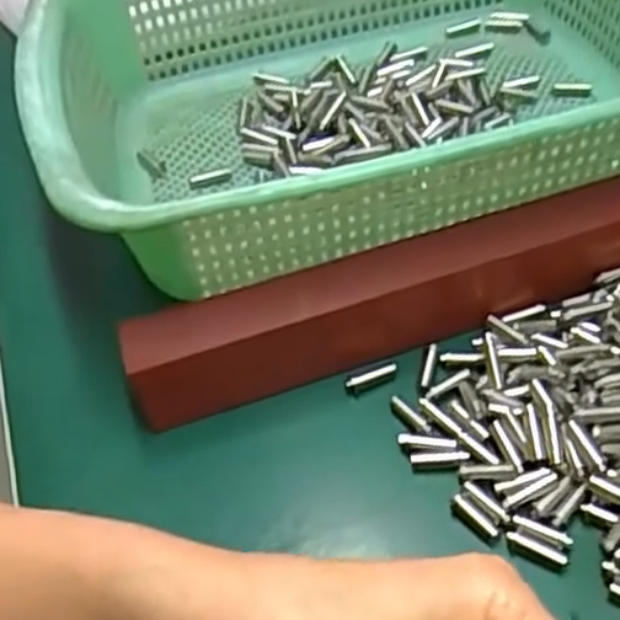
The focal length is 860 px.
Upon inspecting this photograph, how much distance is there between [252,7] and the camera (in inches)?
18.72

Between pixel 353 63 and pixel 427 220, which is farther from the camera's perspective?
pixel 353 63

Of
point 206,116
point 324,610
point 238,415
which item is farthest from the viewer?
point 206,116

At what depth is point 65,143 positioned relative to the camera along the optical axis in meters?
0.337

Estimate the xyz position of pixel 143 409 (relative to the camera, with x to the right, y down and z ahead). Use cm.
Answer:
(-6.2, 3.7, 33.1)

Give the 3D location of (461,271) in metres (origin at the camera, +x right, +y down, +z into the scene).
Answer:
(0.059, -0.015, 0.330)

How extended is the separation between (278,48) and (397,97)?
0.266 feet

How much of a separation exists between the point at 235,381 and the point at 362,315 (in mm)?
55

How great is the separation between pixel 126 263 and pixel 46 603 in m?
0.165

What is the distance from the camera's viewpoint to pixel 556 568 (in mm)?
281

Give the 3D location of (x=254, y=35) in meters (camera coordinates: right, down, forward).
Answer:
(-0.030, -0.153, 0.484)

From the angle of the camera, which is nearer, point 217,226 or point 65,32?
point 217,226

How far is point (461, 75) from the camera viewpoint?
459 mm

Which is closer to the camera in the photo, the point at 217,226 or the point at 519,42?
the point at 217,226

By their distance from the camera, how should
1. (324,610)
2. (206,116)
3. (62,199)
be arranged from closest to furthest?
(324,610) < (62,199) < (206,116)

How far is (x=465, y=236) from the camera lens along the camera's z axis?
1.123ft

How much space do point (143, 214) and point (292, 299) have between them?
64mm

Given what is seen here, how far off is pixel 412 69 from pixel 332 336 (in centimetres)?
20.7

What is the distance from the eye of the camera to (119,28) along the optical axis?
461 mm

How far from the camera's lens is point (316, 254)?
13.71 inches

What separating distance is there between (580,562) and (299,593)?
0.117m

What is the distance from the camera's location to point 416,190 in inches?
13.14

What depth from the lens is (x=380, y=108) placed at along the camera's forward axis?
45.8cm
